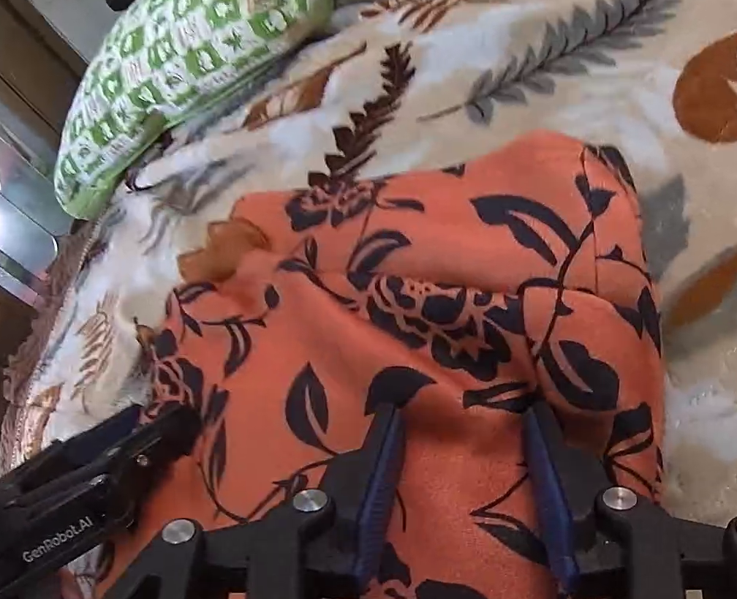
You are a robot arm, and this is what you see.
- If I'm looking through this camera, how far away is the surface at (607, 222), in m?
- Estimated at 0.120 metres.
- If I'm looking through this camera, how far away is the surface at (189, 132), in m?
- Estimated at 0.524 metres.
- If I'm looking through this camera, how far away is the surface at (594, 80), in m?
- Estimated at 0.213 metres.
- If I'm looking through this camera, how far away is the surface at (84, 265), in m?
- Estimated at 0.579 metres.
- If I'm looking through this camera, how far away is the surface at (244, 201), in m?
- Estimated at 0.265 metres.
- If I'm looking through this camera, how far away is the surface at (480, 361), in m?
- Estimated at 0.124 metres.
